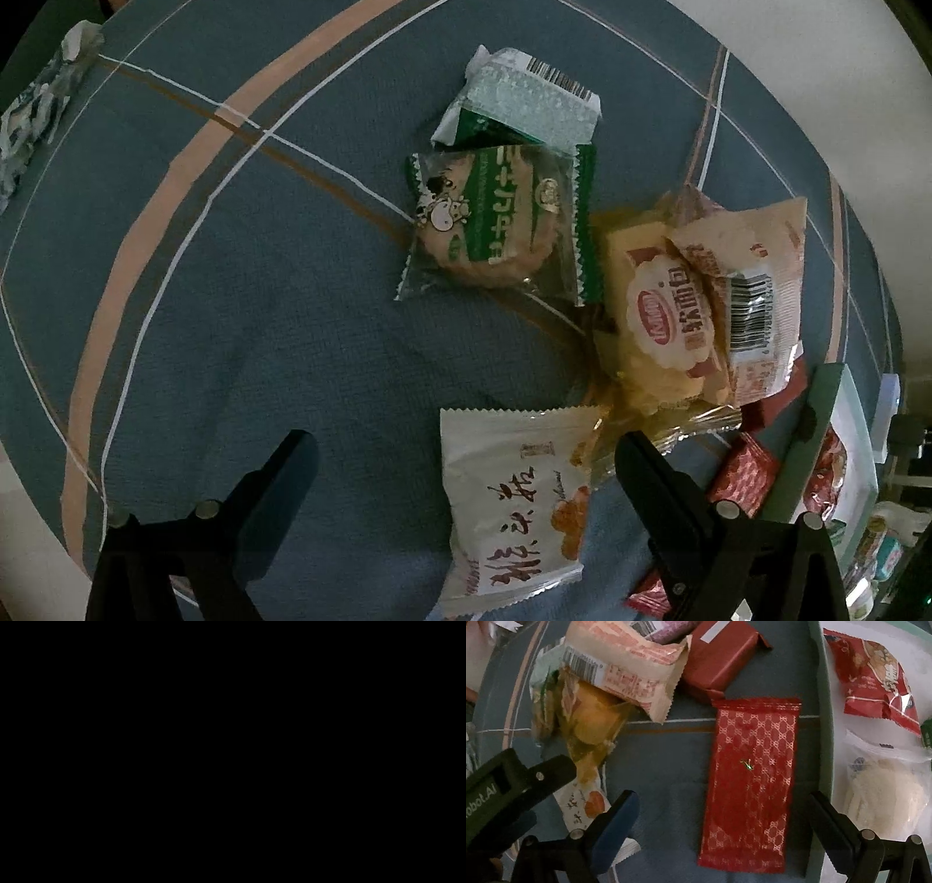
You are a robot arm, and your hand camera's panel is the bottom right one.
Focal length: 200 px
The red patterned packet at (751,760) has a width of 0.054 m.
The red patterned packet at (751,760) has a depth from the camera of 0.125 m.
